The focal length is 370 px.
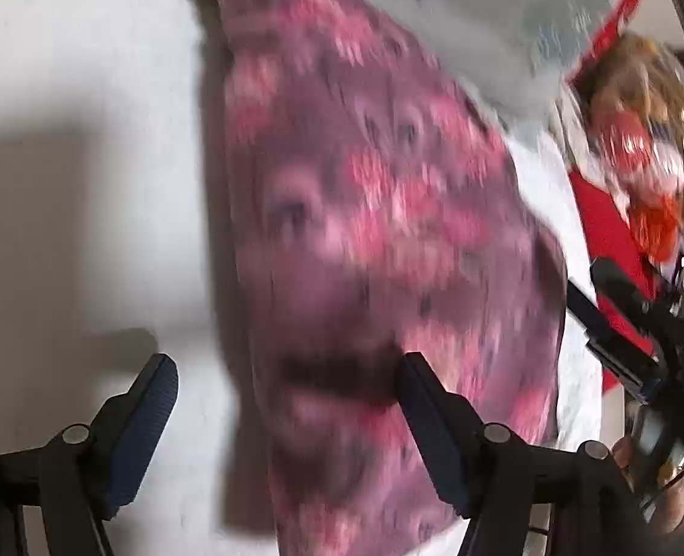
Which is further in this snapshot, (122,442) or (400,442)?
(400,442)

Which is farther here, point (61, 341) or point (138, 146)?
point (138, 146)

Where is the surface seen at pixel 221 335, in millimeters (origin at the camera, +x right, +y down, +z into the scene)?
(-48, 24, 144)

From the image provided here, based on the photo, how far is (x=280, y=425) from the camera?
0.365 feet

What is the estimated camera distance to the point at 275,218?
119 mm

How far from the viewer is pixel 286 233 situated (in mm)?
118

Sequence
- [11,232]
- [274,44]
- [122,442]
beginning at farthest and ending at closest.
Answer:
1. [274,44]
2. [11,232]
3. [122,442]

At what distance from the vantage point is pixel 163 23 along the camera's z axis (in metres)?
0.153

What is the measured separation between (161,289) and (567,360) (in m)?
0.366

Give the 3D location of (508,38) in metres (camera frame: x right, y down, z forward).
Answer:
(0.142, -0.186, 0.234)

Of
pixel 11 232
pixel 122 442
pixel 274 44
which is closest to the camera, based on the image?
pixel 122 442

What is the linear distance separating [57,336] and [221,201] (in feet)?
0.297

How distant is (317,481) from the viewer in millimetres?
106

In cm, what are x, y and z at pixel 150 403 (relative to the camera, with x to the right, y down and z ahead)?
(-5.0, 3.4, 8.7)

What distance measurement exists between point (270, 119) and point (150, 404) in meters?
0.104

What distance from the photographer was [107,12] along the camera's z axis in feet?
0.441

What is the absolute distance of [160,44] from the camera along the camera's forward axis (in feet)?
0.493

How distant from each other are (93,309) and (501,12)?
31.8 cm

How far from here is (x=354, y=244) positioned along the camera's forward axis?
4.92 inches

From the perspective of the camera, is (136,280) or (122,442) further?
(136,280)

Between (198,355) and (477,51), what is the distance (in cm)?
28.7

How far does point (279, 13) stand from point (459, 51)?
0.546ft

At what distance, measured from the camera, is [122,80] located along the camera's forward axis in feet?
0.447
